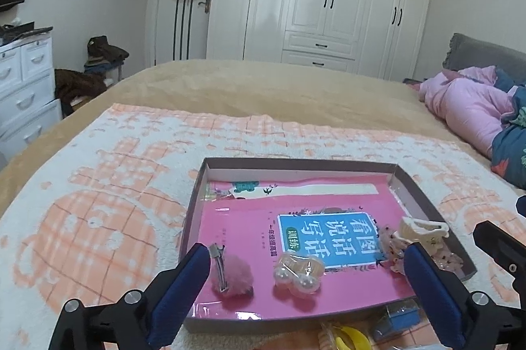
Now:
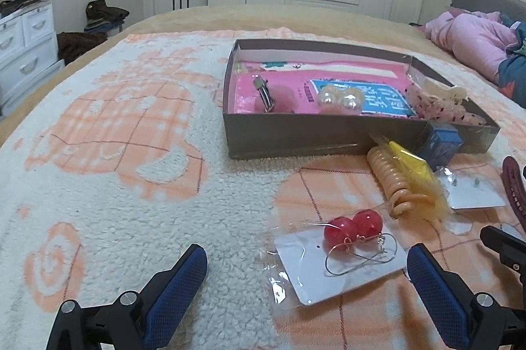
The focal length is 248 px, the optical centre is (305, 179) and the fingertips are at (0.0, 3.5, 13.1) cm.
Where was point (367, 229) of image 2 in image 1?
out of view
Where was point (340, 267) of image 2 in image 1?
out of view
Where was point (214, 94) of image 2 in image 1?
[178, 237]
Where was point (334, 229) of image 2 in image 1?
out of view
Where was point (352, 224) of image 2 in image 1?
out of view
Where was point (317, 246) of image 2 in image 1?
out of view
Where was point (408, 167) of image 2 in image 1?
out of view
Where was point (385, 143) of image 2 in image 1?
[333, 336]
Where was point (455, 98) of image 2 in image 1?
[432, 240]
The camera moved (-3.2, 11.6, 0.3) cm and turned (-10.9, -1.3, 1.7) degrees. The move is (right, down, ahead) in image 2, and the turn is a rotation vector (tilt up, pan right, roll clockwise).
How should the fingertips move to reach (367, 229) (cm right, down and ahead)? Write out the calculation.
Same point in image 1: out of view, so can't triangulate
Estimated depth: about 12.2 cm
Right of the camera = (x - centre x) * depth / focal length = (367 - 305) * 12.2 / 248 = 3.0 cm
Down from the camera = (y - centre y) * depth / focal length = (229 - 179) * 12.2 / 248 = 2.5 cm
Offset = (right, down, depth) - fingertips = (3.0, 2.5, 12.2) - (0.0, 3.5, 13.1) = (3.0, -1.0, -0.9) cm
If I closed now, would that point be between the fingertips? maybe
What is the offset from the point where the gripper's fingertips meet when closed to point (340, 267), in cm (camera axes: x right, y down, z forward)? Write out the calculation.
Same point in image 1: out of view, so can't triangulate
Estimated depth: about 11.3 cm
Right of the camera: about 1.7 cm
Down from the camera: about 4.2 cm
Offset = (right, down, depth) - fingertips = (1.7, 4.2, 11.3) - (0.0, 3.5, 13.1) = (1.7, 0.7, -1.8) cm
If I closed now, would that point be between the fingertips? yes
